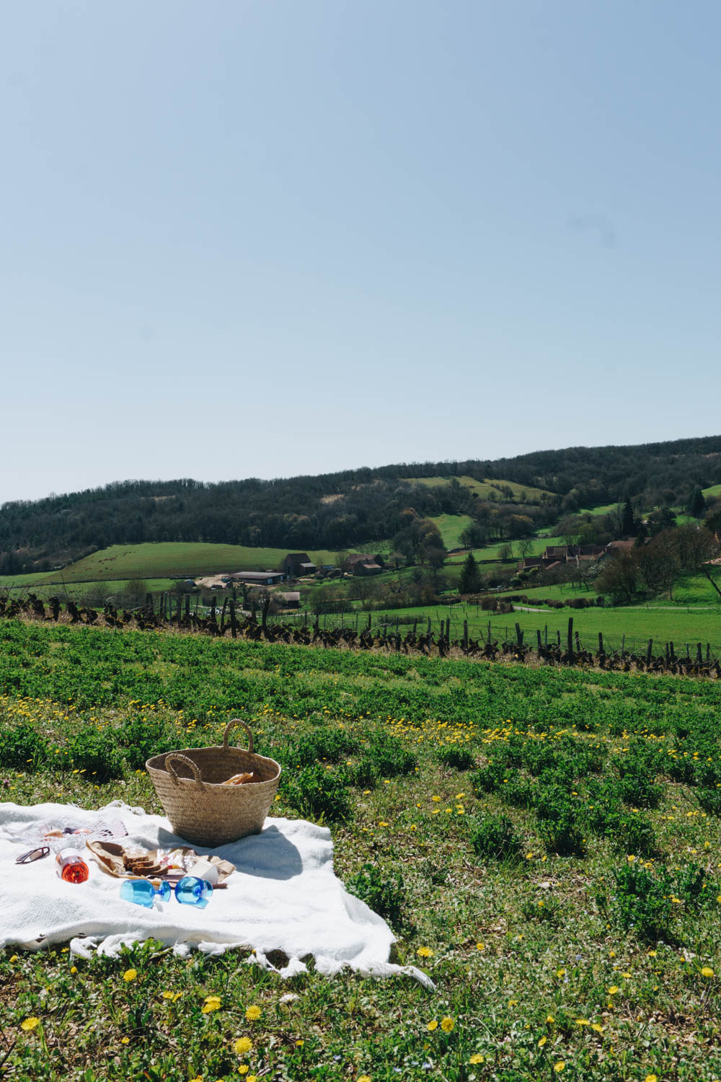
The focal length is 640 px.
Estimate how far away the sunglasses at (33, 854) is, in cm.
499.0
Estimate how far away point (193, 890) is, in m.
4.820
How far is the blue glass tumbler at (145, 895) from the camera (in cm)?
466.4
